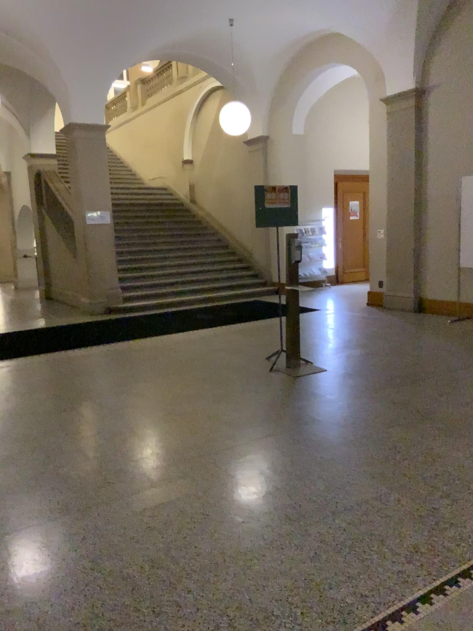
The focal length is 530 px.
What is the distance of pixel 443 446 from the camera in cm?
324

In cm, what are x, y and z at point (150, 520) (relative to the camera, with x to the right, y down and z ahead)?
(-41, 103, 256)

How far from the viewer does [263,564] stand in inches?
86.1

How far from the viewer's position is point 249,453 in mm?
3293

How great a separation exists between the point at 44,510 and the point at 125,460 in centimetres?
63

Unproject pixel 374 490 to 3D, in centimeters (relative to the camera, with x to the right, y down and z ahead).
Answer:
(73, 95, 276)

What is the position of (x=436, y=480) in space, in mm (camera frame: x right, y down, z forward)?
(1075, 922, 2828)

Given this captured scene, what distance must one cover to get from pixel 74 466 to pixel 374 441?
6.19 ft

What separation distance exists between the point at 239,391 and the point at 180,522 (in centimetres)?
206

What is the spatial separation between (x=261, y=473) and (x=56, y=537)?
114 centimetres

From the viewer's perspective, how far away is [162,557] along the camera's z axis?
2.27 meters

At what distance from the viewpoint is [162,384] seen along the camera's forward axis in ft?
16.0

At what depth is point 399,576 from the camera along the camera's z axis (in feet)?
6.81

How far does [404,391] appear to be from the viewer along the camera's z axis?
433 cm

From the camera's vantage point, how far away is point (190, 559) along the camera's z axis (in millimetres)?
2240

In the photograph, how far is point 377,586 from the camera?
2.03m
